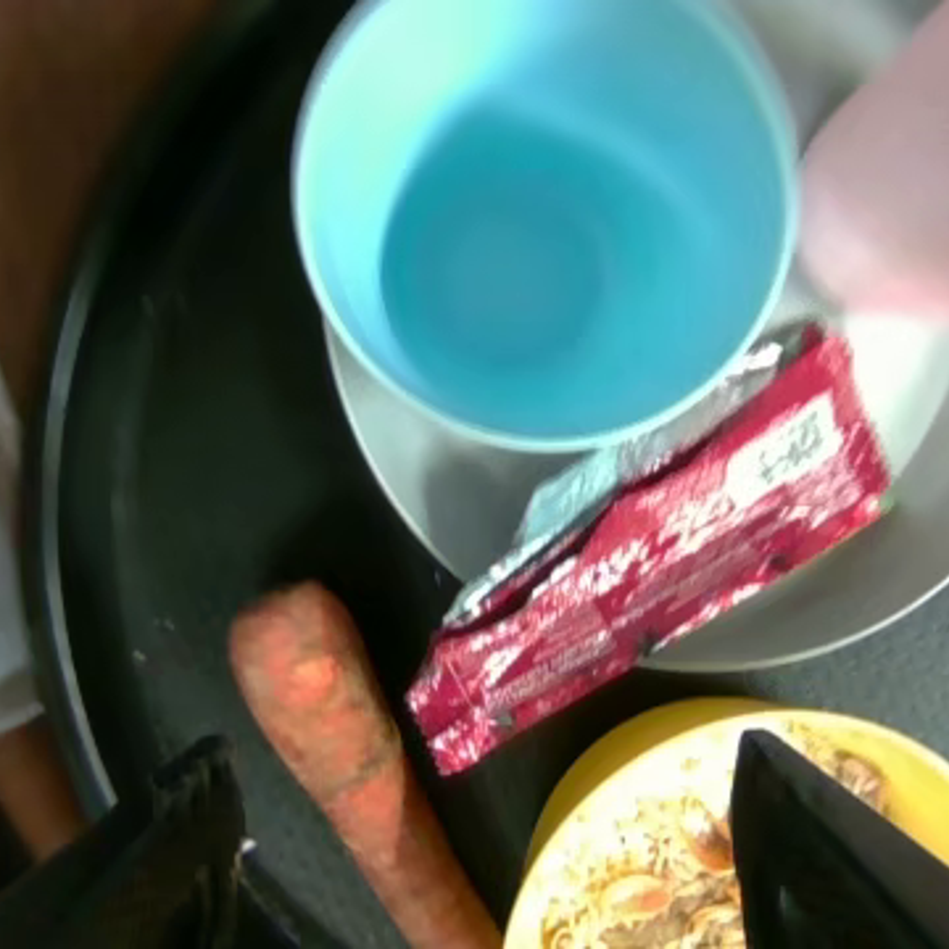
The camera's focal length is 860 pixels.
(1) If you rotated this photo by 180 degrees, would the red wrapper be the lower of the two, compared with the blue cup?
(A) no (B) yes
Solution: (A)
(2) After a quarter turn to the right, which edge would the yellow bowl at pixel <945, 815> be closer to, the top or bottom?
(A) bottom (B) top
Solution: (A)
